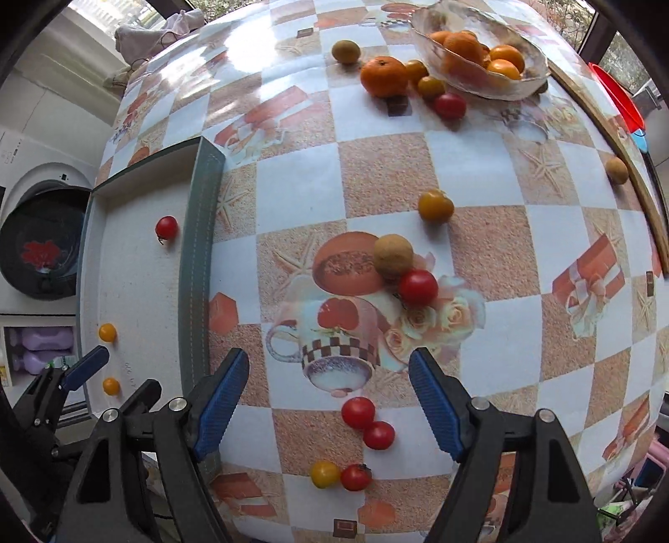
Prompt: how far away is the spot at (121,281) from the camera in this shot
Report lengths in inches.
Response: Approx. 8.3 inches

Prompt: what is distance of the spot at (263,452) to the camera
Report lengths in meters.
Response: Approx. 0.168 meters

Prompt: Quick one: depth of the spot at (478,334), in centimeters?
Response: Approx. 14.1 centimeters

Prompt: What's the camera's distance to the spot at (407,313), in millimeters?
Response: Approx. 152 millimeters

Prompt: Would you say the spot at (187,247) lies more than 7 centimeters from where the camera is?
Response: Yes

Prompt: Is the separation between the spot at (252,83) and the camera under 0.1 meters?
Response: No

